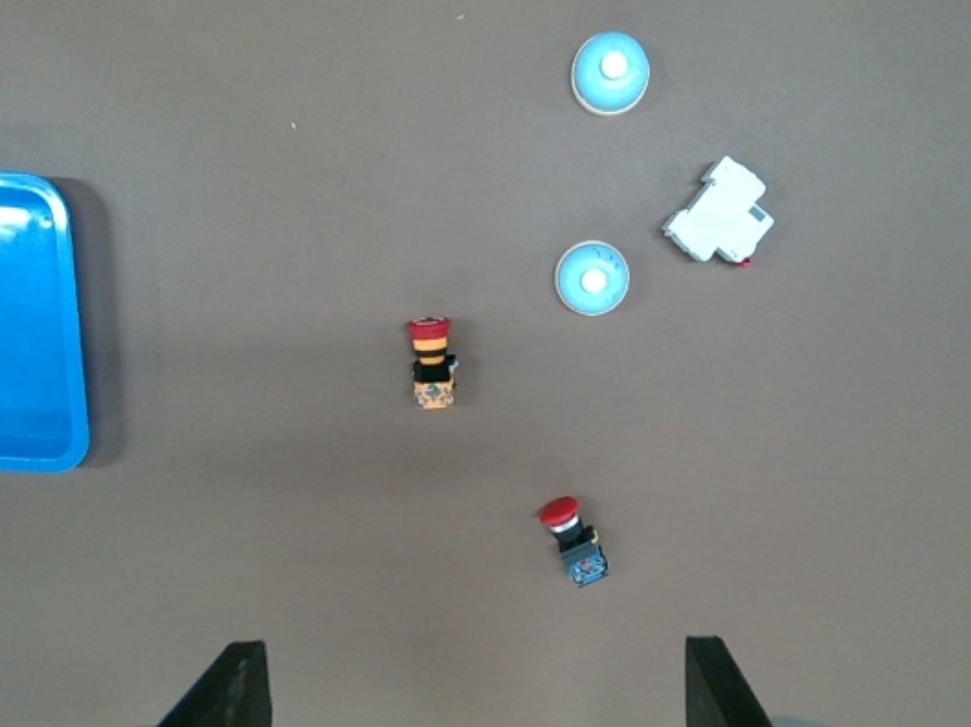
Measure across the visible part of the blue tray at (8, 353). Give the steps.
True span ~ 26.1 cm
Edge pixels: (11, 173), (11, 469)
Apparent span = 469 - 173 = 296 px
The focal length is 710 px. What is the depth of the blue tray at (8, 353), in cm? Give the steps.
Distance = focal length * true span / apparent span = 710 * 26.1 / 296 = 62.6 cm
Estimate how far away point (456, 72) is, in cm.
59.4
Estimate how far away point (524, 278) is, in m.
0.629
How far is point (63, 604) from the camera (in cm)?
70.7
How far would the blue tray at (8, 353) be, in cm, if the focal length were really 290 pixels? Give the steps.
Distance = focal length * true span / apparent span = 290 * 26.1 / 296 = 25.6 cm
